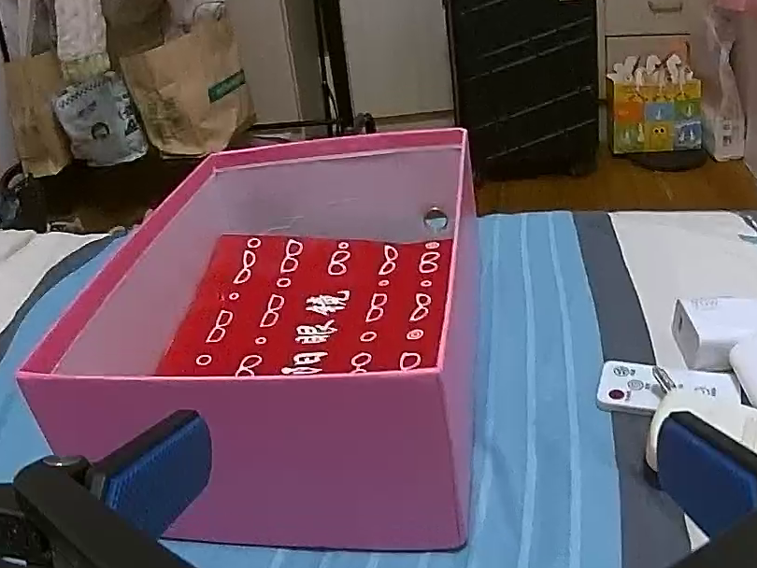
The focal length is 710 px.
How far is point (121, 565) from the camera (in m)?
0.07
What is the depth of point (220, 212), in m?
0.53
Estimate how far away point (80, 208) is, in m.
1.83
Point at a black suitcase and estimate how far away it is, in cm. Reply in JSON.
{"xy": [523, 34], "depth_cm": 158.9}
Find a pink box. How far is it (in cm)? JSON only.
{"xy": [342, 460], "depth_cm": 28.6}
